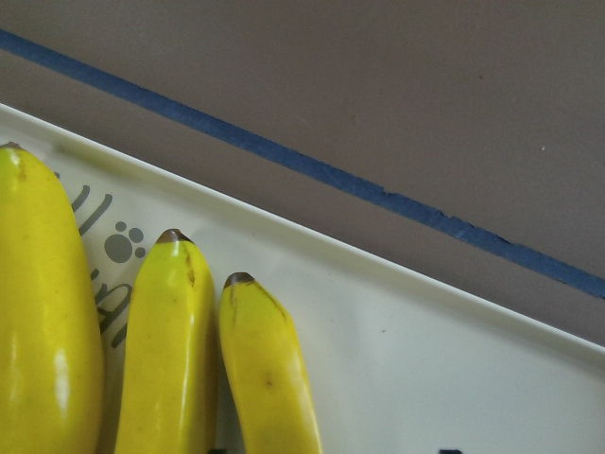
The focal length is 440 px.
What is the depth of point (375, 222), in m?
0.217
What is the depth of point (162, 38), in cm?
23.1
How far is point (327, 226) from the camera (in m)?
0.216
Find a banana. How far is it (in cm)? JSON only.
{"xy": [267, 378], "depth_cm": 16.8}
